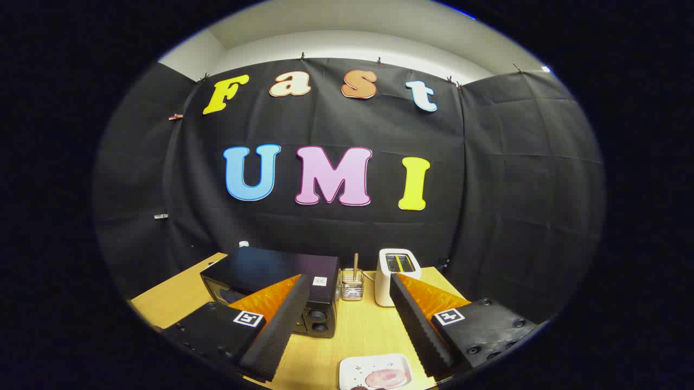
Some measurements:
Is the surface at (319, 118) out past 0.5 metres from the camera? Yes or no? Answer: yes
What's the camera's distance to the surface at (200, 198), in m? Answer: 0.735
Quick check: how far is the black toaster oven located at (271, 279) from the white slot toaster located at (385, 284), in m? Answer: 0.316
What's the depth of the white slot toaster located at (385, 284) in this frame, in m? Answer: 0.463
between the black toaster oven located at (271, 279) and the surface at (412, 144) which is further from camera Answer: surface at (412, 144)
